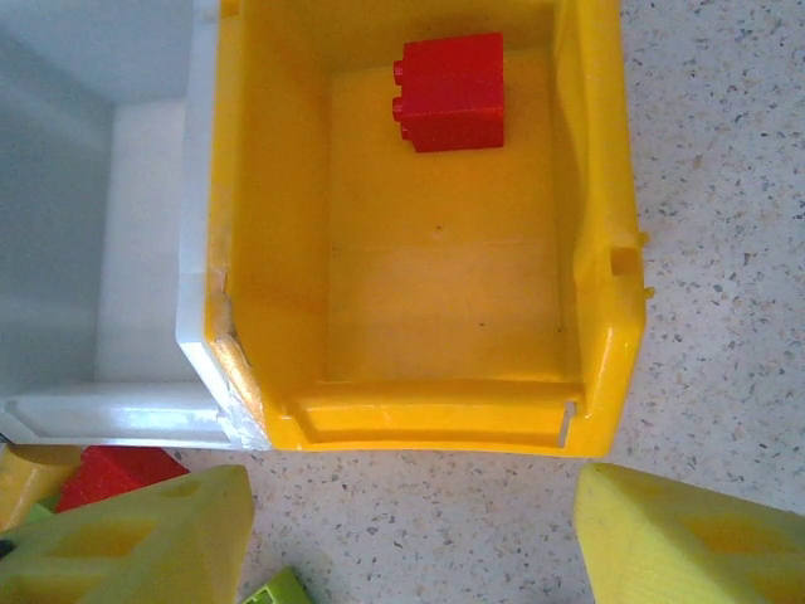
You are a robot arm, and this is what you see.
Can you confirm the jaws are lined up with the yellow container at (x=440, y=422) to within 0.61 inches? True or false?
False
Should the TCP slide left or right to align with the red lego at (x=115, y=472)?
Left
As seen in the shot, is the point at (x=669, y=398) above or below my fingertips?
Above
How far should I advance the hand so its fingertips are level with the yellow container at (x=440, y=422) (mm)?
64 millimetres
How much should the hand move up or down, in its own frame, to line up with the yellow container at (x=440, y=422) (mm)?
36 millimetres down
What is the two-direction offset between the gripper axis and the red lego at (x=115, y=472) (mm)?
119 millimetres left, then 76 millimetres down
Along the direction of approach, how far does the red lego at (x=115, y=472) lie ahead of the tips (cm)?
8.0 centimetres
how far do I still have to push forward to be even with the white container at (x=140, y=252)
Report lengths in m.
0.160 metres
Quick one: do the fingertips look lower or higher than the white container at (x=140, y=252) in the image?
Lower
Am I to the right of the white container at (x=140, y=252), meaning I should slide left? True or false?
True
